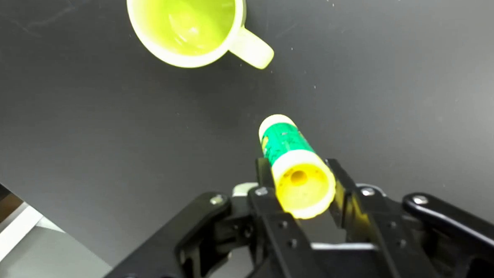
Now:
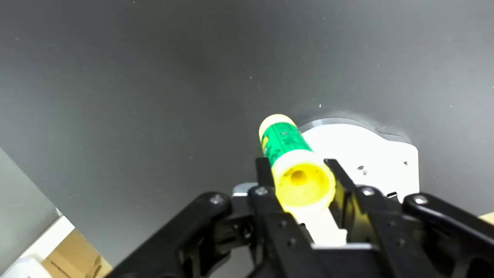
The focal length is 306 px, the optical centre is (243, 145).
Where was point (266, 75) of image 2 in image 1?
hidden
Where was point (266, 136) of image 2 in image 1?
moved
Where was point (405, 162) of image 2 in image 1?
hidden
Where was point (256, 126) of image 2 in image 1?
hidden
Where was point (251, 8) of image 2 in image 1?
hidden
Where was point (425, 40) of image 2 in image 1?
[482, 161]
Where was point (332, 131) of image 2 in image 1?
hidden
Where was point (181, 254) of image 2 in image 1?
on the gripper
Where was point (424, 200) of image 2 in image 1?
on the gripper
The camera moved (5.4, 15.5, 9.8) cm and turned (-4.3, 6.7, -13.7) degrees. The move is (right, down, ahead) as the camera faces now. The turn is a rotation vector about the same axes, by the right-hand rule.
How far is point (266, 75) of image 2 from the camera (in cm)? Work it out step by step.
Match in image 1: hidden, so can't triangulate
Depth ~ 32.0 cm
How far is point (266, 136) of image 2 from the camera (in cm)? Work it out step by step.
Match in image 1: it moved, so can't triangulate
Depth ~ 20.0 cm
